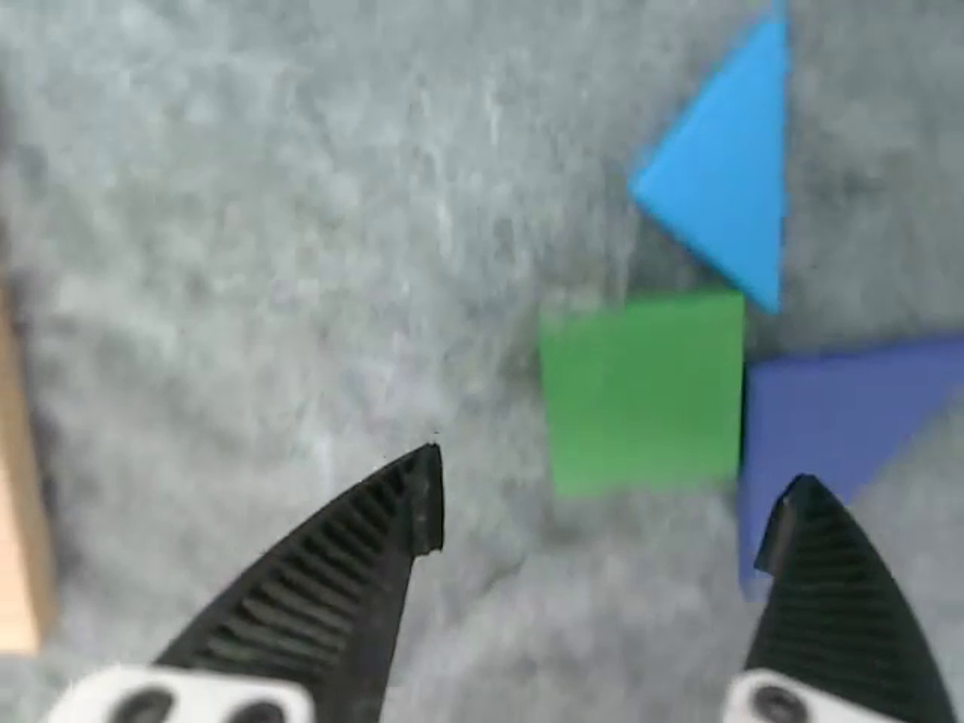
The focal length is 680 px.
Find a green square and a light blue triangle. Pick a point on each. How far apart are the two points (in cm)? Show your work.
Green square: pixel (646, 392), depth ≈ 12.9 cm
Light blue triangle: pixel (729, 175), depth ≈ 11.6 cm
Offset across the image ≈ 3.9 cm
Depth offset = 12.9 - 11.6 = 1.3 cm
Total distance = √(offset across the image² + depth offset²) = √(3.9² + 1.3²) = 4.1 cm
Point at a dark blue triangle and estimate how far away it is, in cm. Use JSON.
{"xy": [844, 414], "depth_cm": 13.3}
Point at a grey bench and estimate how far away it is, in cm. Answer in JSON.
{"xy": [228, 228], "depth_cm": 12.5}
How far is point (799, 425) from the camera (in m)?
0.134
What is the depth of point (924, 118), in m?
0.119
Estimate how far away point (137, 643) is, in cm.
16.1
